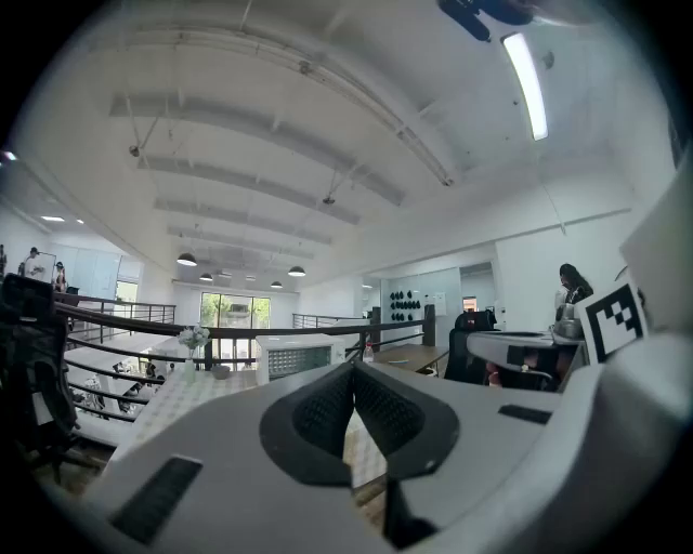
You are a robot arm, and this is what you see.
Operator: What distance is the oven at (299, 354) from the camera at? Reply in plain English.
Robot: Measured from the camera, the oven at (299, 354) is 0.89 m away.
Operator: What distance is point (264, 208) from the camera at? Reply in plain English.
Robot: Measured from the camera, point (264, 208) is 3.75 m away.
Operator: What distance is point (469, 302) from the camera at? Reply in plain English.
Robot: Measured from the camera, point (469, 302) is 4.26 m away.
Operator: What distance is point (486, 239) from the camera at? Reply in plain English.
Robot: Measured from the camera, point (486, 239) is 2.01 m away.
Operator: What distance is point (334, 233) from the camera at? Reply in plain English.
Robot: Measured from the camera, point (334, 233) is 5.10 m away.
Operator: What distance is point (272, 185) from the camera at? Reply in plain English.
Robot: Measured from the camera, point (272, 185) is 3.06 m away.
